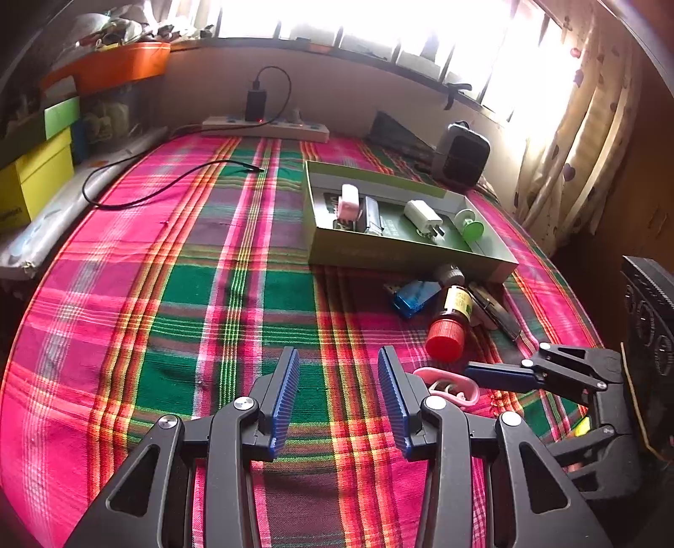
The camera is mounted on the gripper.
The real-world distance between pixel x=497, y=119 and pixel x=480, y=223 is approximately 22.2 inches.
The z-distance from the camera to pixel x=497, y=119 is 21.3 inches.
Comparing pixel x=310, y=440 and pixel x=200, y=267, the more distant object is pixel x=200, y=267.
